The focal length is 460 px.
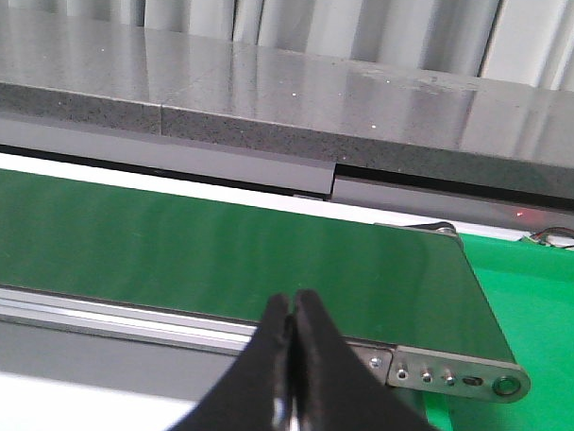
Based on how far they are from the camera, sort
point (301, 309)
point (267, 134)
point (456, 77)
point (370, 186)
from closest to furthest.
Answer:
point (301, 309), point (267, 134), point (370, 186), point (456, 77)

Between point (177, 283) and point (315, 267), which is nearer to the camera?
point (177, 283)

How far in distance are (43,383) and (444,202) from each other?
0.484m

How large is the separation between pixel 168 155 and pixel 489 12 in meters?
0.832

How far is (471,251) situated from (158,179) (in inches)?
15.12

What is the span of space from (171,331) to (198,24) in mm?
964

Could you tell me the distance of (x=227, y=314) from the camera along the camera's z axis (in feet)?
0.937

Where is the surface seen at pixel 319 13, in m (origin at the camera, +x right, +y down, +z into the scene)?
(0.077, -0.474, 1.086)

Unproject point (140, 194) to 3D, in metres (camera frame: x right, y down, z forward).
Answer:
(-0.128, -0.019, 0.407)

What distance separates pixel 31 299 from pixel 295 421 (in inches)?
9.67

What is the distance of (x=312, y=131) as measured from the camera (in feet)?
1.838

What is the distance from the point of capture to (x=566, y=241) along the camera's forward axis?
586 mm

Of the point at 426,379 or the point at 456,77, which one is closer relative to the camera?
the point at 426,379

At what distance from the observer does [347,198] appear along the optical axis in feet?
2.015

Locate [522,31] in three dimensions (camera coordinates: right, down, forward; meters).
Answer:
(0.528, -0.412, 1.037)

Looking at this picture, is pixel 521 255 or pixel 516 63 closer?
pixel 521 255

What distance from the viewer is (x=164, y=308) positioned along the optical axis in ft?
0.932

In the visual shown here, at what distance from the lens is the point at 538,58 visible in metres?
1.057

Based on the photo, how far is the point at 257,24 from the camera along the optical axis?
107.8 centimetres

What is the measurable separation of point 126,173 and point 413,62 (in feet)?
2.479

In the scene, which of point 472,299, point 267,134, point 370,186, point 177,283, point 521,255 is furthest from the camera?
point 370,186

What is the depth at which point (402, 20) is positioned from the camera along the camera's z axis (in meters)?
1.064

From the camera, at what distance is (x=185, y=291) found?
29.9cm
